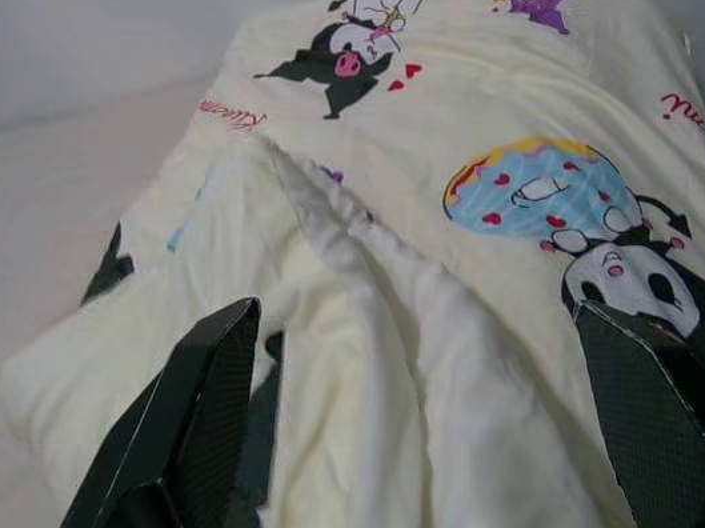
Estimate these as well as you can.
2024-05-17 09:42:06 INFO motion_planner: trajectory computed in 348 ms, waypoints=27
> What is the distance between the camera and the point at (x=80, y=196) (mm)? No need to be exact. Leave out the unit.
820
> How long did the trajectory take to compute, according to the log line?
It took 348 ms to compute.
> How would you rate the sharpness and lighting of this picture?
The picture is slightly soft and grainy, with dim, fairly even lighting.
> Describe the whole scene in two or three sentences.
A cream-colored piece of bedding printed with black-and-white cartoon characters, red hearts and a blue donut lies rumpled on a pale surface. A raised fold of the fabric runs up the middle. Two dark gripper fingers reach in from the lower left and right.
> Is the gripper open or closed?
It is open.
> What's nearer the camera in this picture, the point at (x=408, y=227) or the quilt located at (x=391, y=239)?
quilt located at (x=391, y=239)
